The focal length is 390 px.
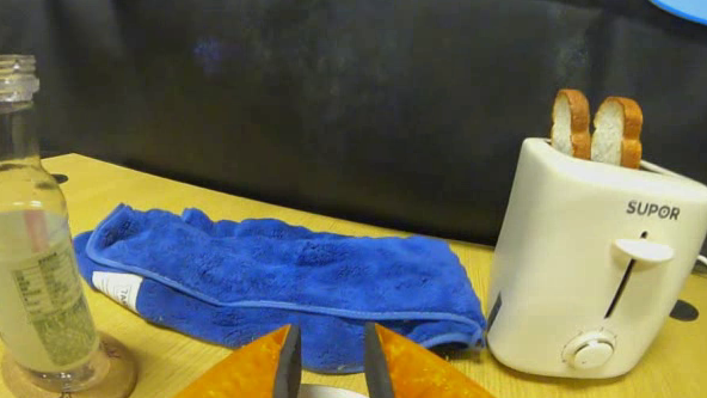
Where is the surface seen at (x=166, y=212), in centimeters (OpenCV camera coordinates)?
(-19.4, 1.9, 36.2)

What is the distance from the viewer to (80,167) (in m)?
0.596

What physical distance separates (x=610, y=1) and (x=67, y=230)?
0.522 meters

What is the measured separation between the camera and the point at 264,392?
0.307 feet

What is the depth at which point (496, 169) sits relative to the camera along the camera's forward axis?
42.3 cm

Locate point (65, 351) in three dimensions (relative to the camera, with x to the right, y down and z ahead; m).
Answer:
(-0.148, 0.097, 0.141)

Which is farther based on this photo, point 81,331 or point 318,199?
point 318,199

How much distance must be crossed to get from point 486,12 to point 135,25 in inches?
19.66

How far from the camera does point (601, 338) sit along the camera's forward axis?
7.42 inches

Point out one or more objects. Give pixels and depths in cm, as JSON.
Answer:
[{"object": "bottle", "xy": [24, 249], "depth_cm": 11.7}, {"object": "white toaster", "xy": [600, 273], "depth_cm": 18.8}, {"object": "folded blue towel", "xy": [277, 273], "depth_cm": 30.9}]

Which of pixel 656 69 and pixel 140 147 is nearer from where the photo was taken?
pixel 656 69

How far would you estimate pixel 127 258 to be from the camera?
277 mm

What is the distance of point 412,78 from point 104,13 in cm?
52.3

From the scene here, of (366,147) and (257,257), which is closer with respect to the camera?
(257,257)

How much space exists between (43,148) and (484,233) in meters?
0.934

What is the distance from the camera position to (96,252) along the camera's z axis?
0.933 feet

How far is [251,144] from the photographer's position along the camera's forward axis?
1.648 ft

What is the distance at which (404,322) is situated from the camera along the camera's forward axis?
258 millimetres
